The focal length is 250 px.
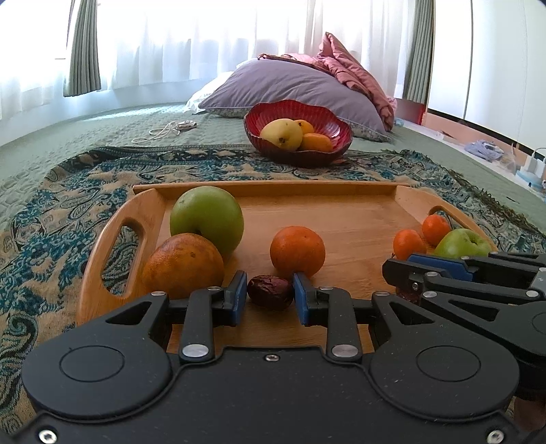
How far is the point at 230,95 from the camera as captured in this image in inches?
33.22

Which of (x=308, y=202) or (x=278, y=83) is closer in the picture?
(x=308, y=202)

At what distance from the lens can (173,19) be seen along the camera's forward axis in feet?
3.601

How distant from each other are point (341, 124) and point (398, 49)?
1.457m

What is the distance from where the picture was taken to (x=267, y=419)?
0.127 ft

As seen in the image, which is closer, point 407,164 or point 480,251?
point 480,251

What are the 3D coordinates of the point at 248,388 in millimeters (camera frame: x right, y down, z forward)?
(-5, 39, 48)

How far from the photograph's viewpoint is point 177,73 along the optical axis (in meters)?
1.287

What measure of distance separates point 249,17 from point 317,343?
63.81 inches

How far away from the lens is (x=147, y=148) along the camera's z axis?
0.455 m

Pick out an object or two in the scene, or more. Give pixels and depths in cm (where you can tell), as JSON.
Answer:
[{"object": "dark red date", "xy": [270, 293], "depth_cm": 13.8}, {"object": "cable", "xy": [164, 130]}, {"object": "purple pillow", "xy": [293, 85], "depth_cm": 81.5}, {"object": "wooden tray", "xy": [341, 212], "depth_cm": 28.6}, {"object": "red bowl", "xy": [328, 118], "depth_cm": 52.6}]

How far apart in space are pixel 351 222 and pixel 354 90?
30.92 inches

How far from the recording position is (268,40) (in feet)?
4.123

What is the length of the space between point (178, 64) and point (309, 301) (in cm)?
159.6

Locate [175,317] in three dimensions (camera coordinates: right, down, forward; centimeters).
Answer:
(-3.8, 4.0, 9.1)

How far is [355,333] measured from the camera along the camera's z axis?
0.223 ft

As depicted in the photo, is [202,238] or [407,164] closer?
[202,238]

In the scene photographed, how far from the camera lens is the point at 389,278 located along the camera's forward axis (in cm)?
16.2
